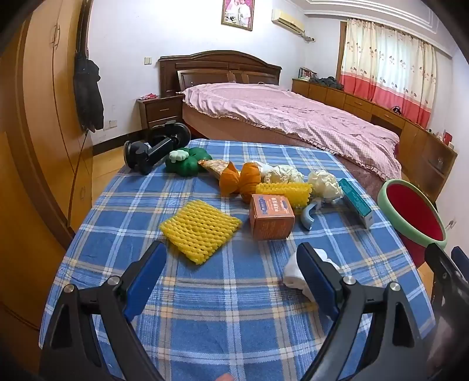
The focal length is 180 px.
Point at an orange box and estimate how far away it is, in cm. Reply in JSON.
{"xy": [271, 212], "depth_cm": 21.0}
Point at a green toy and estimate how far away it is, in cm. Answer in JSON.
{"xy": [186, 168], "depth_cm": 32.8}
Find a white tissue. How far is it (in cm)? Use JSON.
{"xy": [326, 187], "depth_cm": 26.2}
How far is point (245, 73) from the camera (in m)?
2.203
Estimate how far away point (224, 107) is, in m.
1.298
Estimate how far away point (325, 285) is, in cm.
7.0
